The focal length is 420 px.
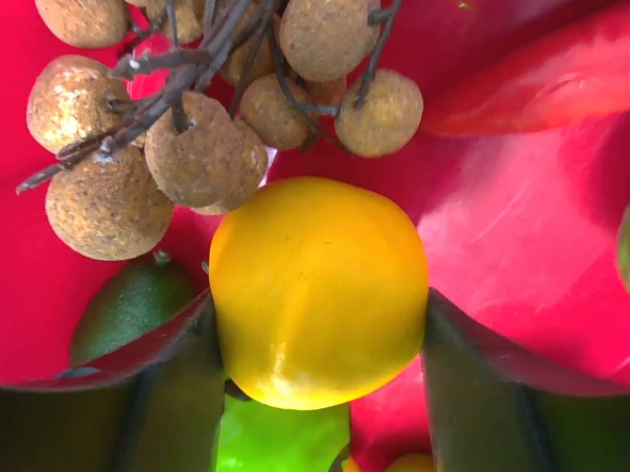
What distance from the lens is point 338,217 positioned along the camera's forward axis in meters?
0.112

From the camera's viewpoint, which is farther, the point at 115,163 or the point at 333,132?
the point at 333,132

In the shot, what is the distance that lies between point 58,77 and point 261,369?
91mm

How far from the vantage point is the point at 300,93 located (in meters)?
0.111

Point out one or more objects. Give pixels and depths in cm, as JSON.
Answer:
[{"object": "dark green avocado", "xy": [128, 306], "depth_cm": 17.9}, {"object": "shiny red chili", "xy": [560, 77], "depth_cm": 10.8}, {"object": "yellow fruit", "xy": [317, 290], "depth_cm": 10.4}]

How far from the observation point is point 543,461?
0.056 meters

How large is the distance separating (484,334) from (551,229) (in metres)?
0.087

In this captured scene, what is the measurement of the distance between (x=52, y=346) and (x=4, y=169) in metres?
0.086

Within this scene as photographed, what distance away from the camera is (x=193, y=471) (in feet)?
0.291

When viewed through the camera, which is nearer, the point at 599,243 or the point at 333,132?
the point at 333,132

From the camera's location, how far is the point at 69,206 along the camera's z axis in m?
0.091

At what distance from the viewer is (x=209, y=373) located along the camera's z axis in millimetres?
102

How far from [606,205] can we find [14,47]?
197mm

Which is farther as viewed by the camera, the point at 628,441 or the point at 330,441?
the point at 330,441

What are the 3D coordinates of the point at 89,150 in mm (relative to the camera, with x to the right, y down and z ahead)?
(-50, -19, 93)

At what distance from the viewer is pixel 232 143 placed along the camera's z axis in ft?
0.304

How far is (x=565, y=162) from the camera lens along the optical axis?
0.472 feet

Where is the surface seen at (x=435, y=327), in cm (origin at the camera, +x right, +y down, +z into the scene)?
(3.2, 2.4, 10.9)
